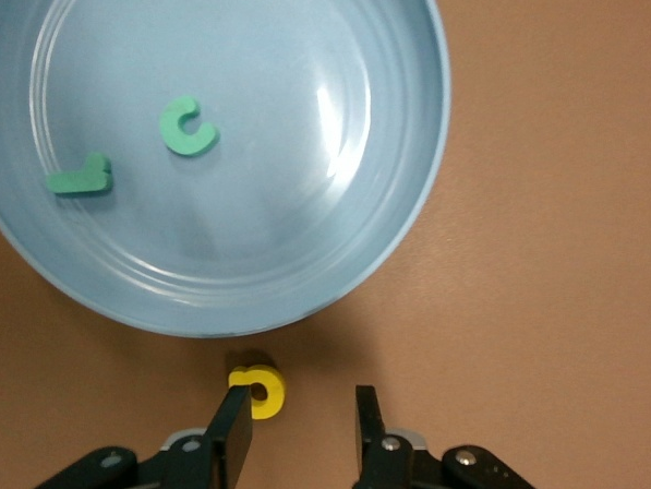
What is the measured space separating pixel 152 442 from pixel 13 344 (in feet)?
0.26

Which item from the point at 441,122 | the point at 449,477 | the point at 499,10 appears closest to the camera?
the point at 449,477

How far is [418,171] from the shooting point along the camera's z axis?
0.583 feet

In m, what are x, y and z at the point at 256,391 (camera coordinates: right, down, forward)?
(-0.032, 0.069, 0.198)

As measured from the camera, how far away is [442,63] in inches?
6.59

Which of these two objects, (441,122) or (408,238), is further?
(408,238)

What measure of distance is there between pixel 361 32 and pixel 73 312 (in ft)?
0.61

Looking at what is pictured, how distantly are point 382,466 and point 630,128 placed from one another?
0.19 meters

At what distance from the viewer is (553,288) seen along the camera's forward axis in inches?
7.89

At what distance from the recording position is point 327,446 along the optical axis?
20.6 centimetres

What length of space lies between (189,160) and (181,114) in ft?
0.07

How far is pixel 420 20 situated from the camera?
0.17 meters

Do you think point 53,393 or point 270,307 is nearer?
point 270,307

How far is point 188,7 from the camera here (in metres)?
0.19

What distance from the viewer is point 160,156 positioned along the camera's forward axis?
190 mm

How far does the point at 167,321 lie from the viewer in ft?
0.57

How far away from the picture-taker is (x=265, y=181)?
192 mm

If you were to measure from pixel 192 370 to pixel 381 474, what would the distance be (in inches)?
5.09

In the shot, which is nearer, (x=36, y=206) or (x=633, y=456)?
(x=36, y=206)

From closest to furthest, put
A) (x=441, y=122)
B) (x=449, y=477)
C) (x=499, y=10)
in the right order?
(x=449, y=477), (x=441, y=122), (x=499, y=10)

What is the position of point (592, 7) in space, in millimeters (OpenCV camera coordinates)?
(122, -108, 191)

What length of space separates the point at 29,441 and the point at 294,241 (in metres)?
0.16

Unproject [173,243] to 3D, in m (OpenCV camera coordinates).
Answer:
(-0.069, 0.000, 0.193)
